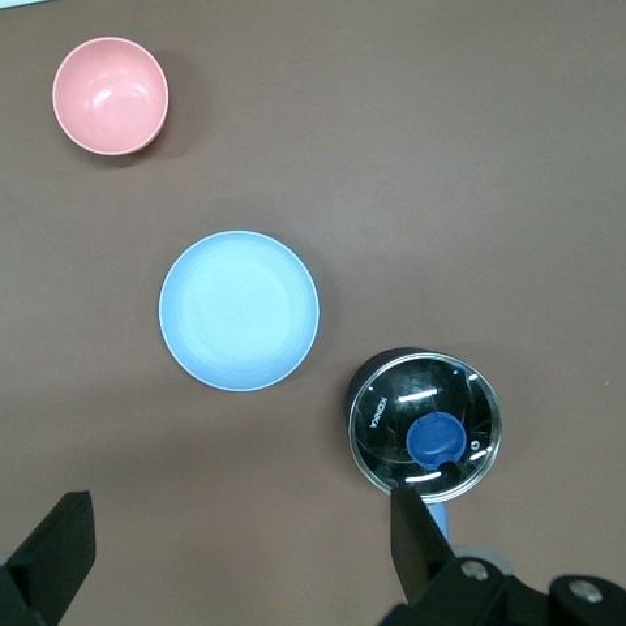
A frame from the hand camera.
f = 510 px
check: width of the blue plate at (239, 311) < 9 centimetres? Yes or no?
no
